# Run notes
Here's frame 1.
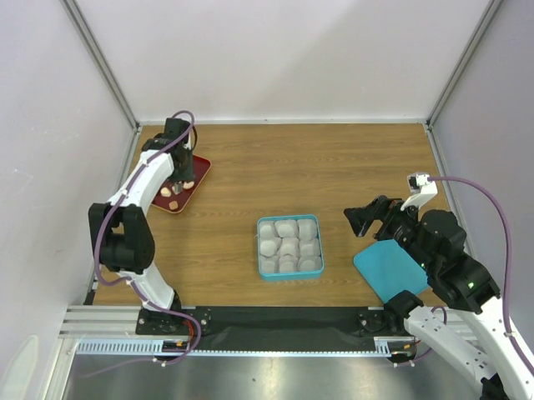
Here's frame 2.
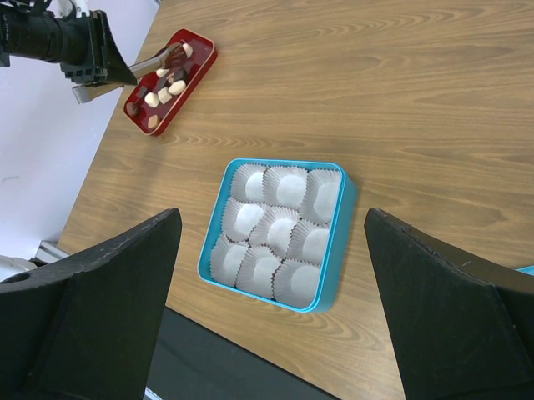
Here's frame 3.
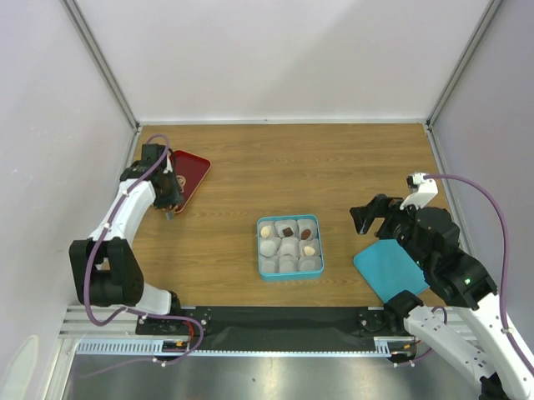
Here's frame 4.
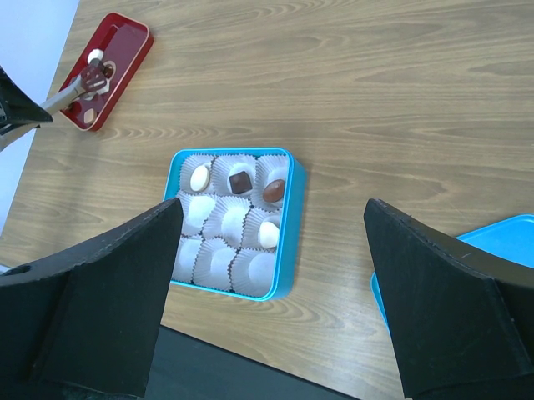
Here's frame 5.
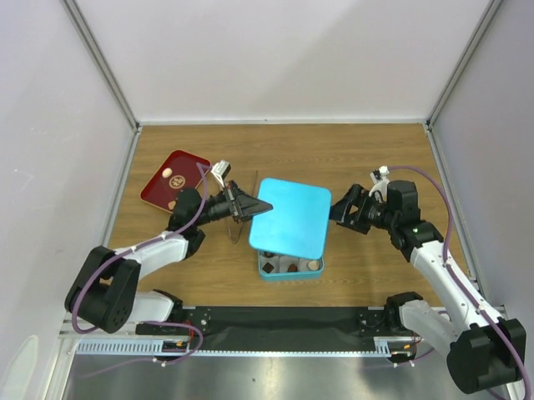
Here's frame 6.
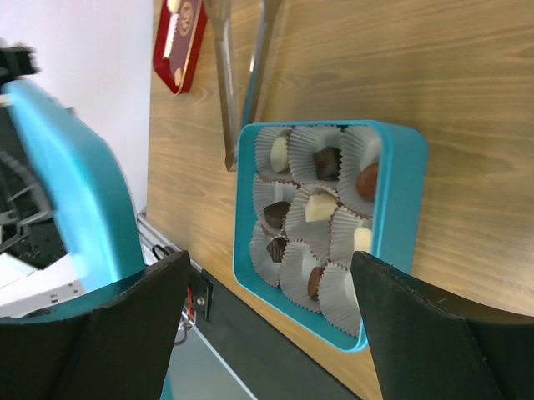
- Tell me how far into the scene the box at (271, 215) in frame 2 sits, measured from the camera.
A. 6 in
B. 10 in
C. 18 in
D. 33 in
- C
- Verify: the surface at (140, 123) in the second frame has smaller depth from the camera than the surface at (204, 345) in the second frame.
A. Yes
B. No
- B
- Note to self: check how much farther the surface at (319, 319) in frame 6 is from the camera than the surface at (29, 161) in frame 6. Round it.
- 2 in
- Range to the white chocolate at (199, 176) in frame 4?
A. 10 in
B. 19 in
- B
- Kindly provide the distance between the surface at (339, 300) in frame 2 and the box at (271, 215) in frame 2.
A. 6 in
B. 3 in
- A
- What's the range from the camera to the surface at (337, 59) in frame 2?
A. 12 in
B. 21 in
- B
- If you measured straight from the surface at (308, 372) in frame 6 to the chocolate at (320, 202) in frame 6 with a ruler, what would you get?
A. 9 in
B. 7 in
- A
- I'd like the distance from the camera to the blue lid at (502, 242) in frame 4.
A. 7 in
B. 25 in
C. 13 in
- C
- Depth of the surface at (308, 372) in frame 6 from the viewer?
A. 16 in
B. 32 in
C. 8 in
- A
